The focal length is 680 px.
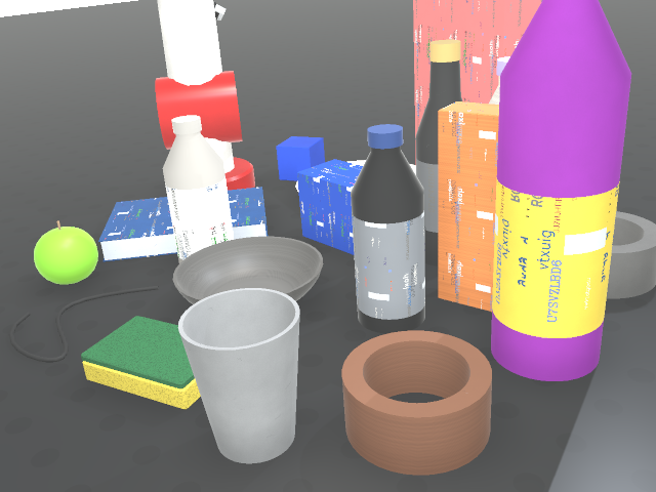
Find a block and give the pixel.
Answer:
[298, 156]

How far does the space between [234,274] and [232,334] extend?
234 mm

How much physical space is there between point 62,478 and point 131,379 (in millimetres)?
97

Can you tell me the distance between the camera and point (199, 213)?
730mm

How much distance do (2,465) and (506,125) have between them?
0.44 m

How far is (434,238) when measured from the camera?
72.5 cm

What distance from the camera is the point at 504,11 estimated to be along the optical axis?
77.5cm

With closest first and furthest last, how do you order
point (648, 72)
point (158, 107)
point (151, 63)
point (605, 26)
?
point (605, 26) → point (158, 107) → point (648, 72) → point (151, 63)

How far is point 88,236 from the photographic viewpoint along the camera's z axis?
0.75 m

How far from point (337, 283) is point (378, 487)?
29.5cm

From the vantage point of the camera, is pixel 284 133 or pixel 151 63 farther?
pixel 151 63

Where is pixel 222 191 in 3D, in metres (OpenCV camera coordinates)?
(-0.114, -0.060, 0.741)

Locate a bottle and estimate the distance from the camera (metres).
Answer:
[196,190], 0.719 metres

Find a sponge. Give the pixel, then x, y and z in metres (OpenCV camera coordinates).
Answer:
(144, 362), at (-0.150, 0.095, 0.556)

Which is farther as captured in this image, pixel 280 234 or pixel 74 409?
pixel 280 234

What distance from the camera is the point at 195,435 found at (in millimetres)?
509

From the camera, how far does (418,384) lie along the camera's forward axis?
0.54 meters

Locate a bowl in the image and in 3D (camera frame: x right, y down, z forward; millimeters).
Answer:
[249, 268], at (-85, 24, 740)

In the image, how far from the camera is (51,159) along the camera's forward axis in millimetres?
1238

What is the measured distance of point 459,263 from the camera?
2.108ft

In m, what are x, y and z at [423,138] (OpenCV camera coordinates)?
(0.097, -0.109, 0.689)
